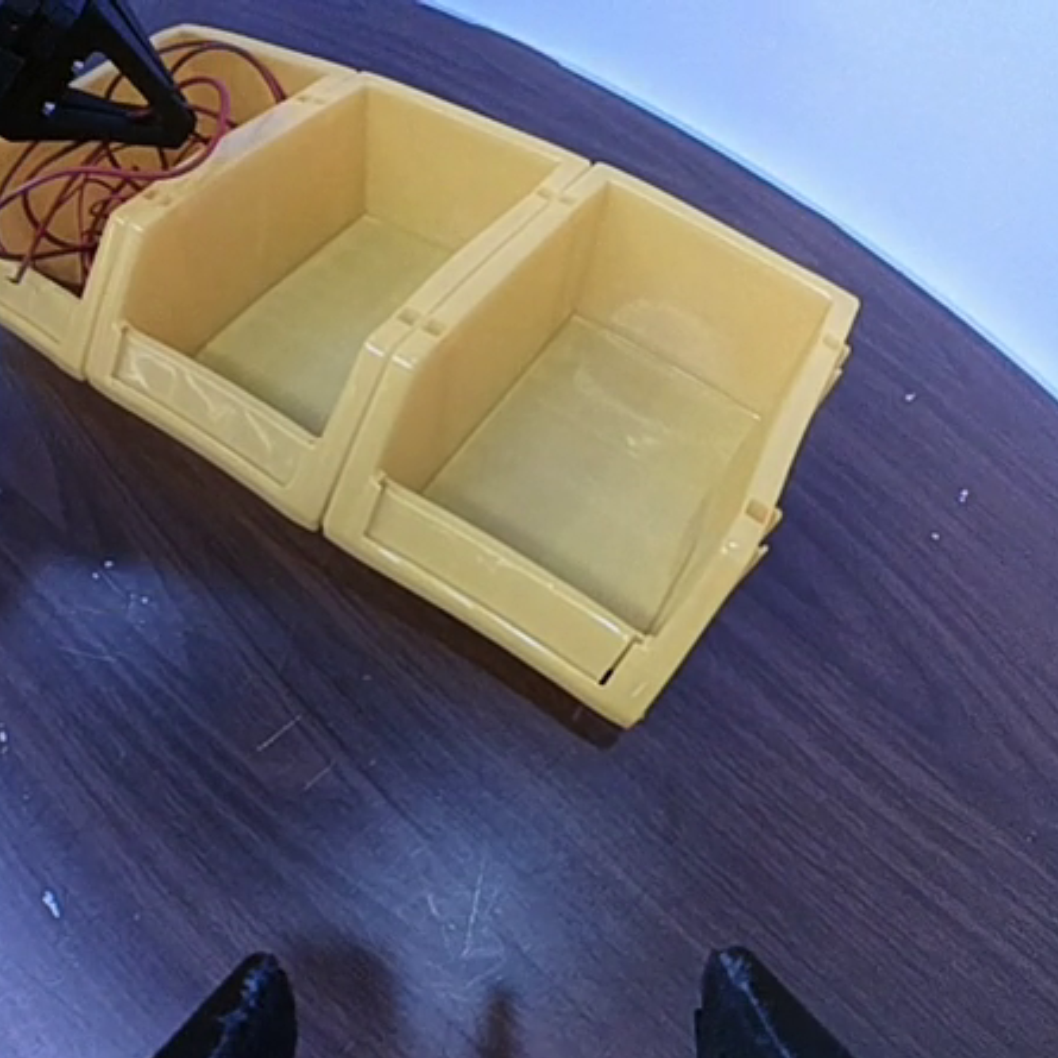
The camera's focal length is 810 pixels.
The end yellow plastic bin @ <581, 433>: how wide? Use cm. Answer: 12.1 cm
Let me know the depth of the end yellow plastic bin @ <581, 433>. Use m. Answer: 0.325 m
